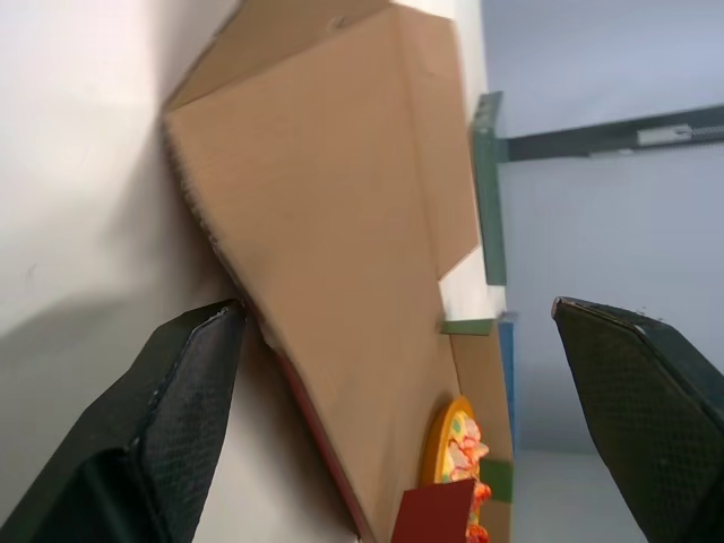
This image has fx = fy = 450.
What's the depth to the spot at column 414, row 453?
The spot at column 414, row 453 has a depth from the camera of 11.0 inches.
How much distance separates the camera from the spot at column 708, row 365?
The distance between the lens and the spot at column 708, row 365 is 2.6 inches.
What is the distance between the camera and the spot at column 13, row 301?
The z-distance from the camera to the spot at column 13, row 301 is 3.1 inches.
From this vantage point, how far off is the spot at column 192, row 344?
The picture puts the spot at column 192, row 344 at a depth of 2.8 inches.
